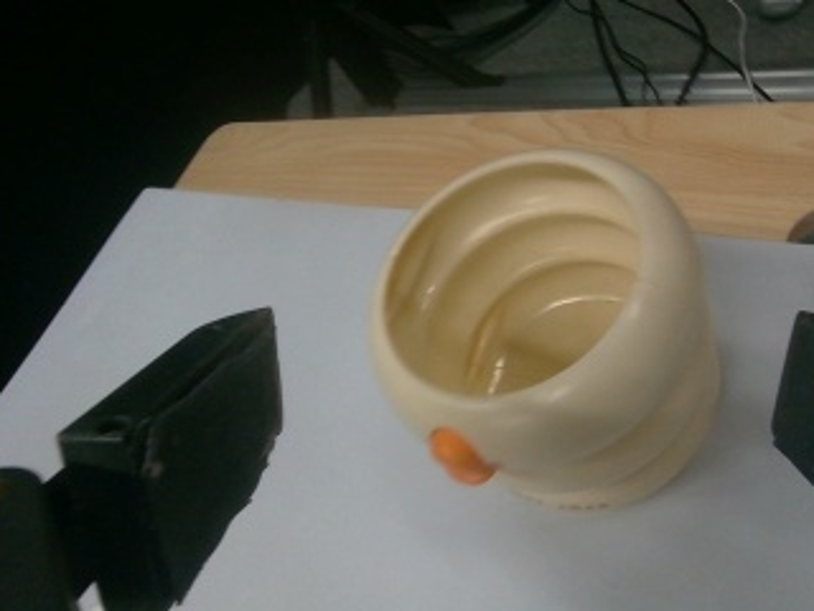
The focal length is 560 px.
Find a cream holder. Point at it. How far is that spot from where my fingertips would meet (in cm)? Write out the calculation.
Where the fingertips would meet: at (513, 337), depth ≈ 11.2 cm
Cream holder: at (543, 334), depth ≈ 23.7 cm
Ahead = object depth - fingertip depth = 23.7 - 11.2 = 12.5 cm
Right of the fingertips ≈ 2.3 cm
Down from the fingertips ≈ 0.6 cm
Straight-line distance = √(ahead² + right² + down²) = √(12.5² + 2.3² + 0.6²) = 12.7 cm
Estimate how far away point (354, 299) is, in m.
0.32
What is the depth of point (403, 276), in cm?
18.1
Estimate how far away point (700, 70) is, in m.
1.14
